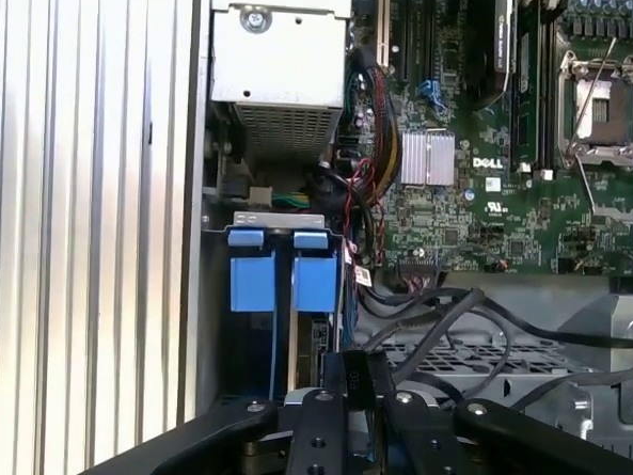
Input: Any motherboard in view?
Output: yes
